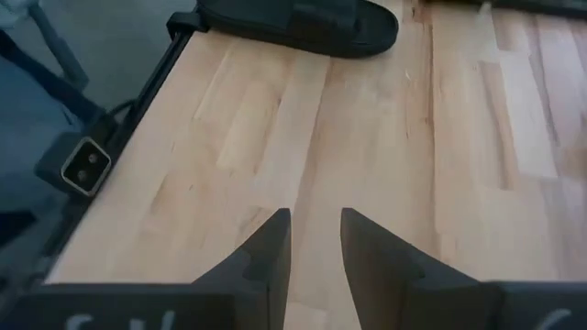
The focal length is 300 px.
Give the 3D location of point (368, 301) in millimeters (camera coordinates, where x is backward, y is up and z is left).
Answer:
(-81, -37, -21)

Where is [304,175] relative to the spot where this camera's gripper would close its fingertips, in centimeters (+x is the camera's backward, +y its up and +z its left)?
(-20.3, 0.9, -0.3)

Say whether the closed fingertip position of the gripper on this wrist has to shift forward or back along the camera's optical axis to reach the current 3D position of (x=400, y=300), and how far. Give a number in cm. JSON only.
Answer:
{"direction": "back", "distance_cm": 4.6}

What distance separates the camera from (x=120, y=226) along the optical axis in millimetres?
280

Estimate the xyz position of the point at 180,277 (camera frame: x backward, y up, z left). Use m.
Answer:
(-0.260, -0.097, 0.097)

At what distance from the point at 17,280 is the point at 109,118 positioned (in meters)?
0.165

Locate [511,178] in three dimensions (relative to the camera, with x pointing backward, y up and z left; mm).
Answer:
(-320, -12, -240)

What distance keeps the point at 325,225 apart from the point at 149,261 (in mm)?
164

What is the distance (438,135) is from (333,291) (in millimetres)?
216

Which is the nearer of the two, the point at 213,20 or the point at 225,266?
the point at 225,266

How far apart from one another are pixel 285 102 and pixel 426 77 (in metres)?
0.191

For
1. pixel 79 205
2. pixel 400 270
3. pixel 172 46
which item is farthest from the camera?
pixel 172 46

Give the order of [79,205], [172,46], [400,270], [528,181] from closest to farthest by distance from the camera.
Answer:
[400,270] < [79,205] < [528,181] < [172,46]

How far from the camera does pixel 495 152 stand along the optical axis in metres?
0.335

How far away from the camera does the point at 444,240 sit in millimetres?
283

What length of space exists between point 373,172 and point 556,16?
16.90 inches

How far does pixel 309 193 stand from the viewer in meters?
0.303

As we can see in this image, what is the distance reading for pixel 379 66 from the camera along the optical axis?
397 millimetres

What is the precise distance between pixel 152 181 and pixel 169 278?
10.0 cm

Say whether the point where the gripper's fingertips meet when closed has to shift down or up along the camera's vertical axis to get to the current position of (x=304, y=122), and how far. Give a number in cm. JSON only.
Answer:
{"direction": "up", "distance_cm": 7.0}

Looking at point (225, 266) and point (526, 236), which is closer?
point (225, 266)

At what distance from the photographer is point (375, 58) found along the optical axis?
1.326ft

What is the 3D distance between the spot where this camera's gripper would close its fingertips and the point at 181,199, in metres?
0.222

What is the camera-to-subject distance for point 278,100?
362 millimetres

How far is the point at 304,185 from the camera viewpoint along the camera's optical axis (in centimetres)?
30.7

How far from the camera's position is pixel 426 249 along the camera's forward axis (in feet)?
0.914

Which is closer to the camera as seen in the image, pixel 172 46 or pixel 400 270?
pixel 400 270
